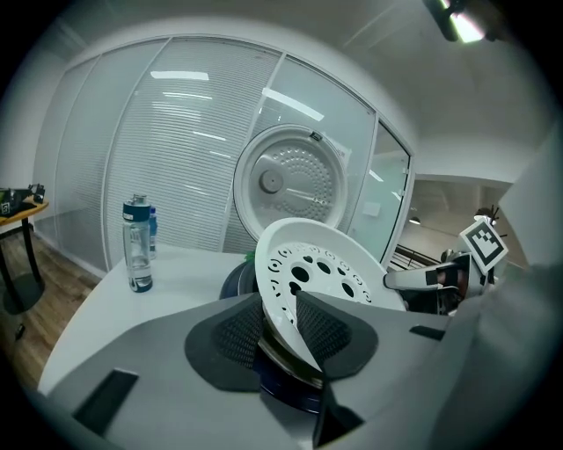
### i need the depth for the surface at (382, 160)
~1238 mm

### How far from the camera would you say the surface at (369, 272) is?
~186 mm

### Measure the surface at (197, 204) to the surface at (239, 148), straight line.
~470 mm

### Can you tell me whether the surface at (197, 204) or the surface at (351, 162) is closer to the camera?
The surface at (197, 204)

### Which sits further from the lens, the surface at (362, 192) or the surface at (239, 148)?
The surface at (362, 192)

